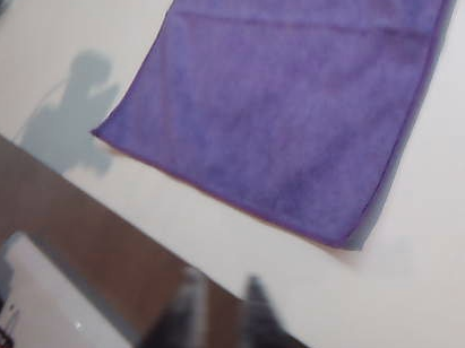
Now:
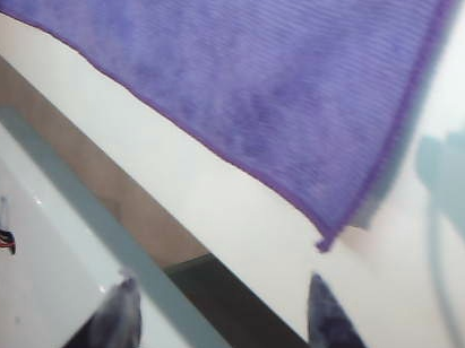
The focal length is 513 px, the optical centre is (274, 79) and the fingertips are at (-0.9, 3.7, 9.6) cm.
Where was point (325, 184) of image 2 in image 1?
[336, 222]
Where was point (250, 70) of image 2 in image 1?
[295, 159]
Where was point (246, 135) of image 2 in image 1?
[286, 199]
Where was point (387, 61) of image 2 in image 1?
[378, 148]
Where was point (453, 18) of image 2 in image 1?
[412, 126]
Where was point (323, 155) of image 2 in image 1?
[336, 205]
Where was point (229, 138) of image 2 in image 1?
[274, 203]
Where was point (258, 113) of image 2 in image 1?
[297, 184]
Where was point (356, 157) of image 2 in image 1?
[358, 202]
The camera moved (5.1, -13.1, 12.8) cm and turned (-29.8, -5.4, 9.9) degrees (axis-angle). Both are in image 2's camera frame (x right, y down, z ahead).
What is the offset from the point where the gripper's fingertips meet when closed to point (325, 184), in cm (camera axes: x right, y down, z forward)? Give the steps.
Match in image 1: (336, 222)
Lens distortion: small
Corrected for the turn = (336, 222) rotated by (29.8, 5.4, -9.9) degrees = (387, -67)
Shift in y = -67 - 184 = -251 px
Pixels from centre = -67 - 79 = -146 px
Depth = (focal length * move down - pixels from centre * move ahead) / shift = (513 * (-13.1) - (-146) * 12.8) / (-251) = (-6720.3 - (-1868.8)) / (-251) = -4851.5 / (-251) = 19.3 cm
Right of the camera = (x - centre x) * depth / focal length = (325 - 274) * 19.3 / 513 = 1.9 cm
Down from the camera = (y - centre y) * depth / focal length = (184 - 79) * 19.3 / 513 = 4.0 cm
From the fingertips = (right, down, depth) - fingertips = (1.9, 4.0, 19.3) - (-0.9, 3.7, 9.6) = (2.8, 0.3, 9.7) cm
Between the fingers? no
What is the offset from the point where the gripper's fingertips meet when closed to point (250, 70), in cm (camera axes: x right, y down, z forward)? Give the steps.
Match in image 1: (295, 159)
Lens distortion: small
Corrected for the turn = (295, 159) rotated by (29.8, 5.4, -9.9) degrees = (337, -127)
Shift in y = -127 - 70 = -197 px
Pixels from centre = -127 - 79 = -206 px
Depth = (focal length * move down - pixels from centre * move ahead) / shift = (513 * (-13.1) - (-206) * 12.8) / (-197) = (-6720.3 - (-2636.8)) / (-197) = -4083.5 / (-197) = 20.7 cm
Right of the camera = (x - centre x) * depth / focal length = (250 - 274) * 20.7 / 513 = -1.0 cm
Down from the camera = (y - centre y) * depth / focal length = (70 - 79) * 20.7 / 513 = -0.4 cm
From the fingertips = (right, down, depth) - fingertips = (-1.0, -0.4, 20.7) - (-0.9, 3.7, 9.6) = (-0.1, -4.1, 11.1) cm
Between the fingers? no
